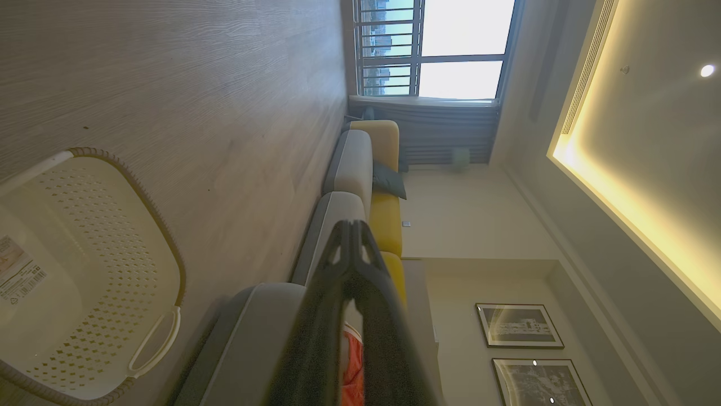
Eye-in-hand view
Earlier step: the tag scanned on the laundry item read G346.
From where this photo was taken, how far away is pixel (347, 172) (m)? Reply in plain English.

Pixel (347, 172) sits 2.22 meters from the camera.

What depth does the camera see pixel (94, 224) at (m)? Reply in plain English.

Pixel (94, 224) appears at a camera distance of 0.41 meters.

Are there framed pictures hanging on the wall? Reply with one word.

Yes

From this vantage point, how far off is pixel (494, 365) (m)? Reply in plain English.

Pixel (494, 365) lies at roughly 2.31 meters from the camera.

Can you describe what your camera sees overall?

The view is turned on its side and shows a living room with a wood-look floor, a grey and yellow sofa, and a pale plastic basket. A bright window is at the far end, framed pictures hang on the wall, and warm lighting runs along the ceiling. Dark gripper jaws reach in from the edge of the view.

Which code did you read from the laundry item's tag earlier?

G346

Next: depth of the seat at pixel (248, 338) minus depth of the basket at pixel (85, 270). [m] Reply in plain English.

The range offset of the seat at pixel (248, 338) beyond the basket at pixel (85, 270) is 0.24 meters.

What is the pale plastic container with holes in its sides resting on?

The floor

